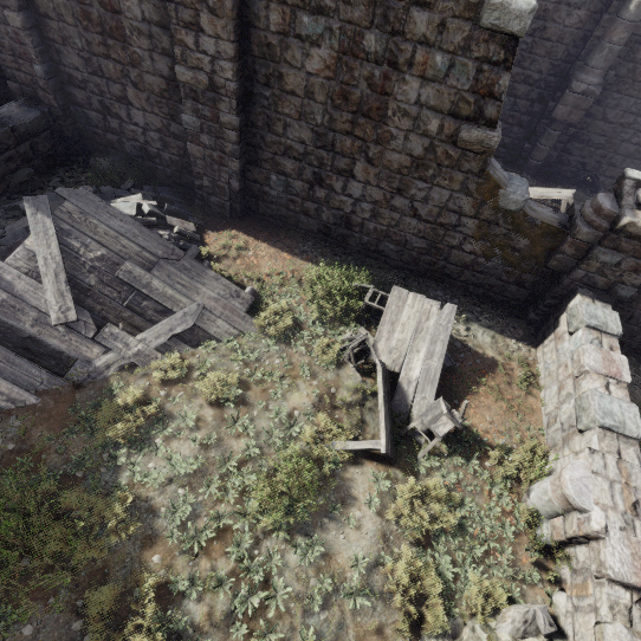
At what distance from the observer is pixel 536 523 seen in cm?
647

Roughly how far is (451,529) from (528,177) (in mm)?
13310

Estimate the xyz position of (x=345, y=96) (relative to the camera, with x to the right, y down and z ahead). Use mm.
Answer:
(508, -4430, 7416)

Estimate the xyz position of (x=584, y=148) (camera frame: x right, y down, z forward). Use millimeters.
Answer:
(10533, -6860, 14671)

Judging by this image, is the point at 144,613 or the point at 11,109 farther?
the point at 11,109

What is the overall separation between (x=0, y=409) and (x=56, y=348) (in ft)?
3.95

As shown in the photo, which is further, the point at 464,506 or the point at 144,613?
the point at 464,506

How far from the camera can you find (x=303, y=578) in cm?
547

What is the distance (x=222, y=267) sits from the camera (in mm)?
9161

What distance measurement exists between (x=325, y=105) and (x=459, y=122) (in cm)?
268

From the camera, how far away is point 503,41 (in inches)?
235

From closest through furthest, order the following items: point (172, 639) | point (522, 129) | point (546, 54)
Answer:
point (172, 639) < point (546, 54) < point (522, 129)

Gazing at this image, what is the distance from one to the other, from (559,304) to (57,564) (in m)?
10.5

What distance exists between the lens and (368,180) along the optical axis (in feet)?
28.2

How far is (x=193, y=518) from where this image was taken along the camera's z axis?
18.9 ft

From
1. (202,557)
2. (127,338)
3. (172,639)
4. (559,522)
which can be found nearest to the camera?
(172,639)

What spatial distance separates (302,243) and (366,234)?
5.73ft

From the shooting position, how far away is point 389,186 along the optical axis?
28.0 feet

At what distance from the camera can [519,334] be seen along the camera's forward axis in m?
9.42

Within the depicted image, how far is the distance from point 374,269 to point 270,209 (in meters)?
3.23

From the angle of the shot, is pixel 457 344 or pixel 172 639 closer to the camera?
pixel 172 639

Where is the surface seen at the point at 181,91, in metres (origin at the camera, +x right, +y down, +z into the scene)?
(-2.94, -4.87, 8.09)

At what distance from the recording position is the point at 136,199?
29.9 feet
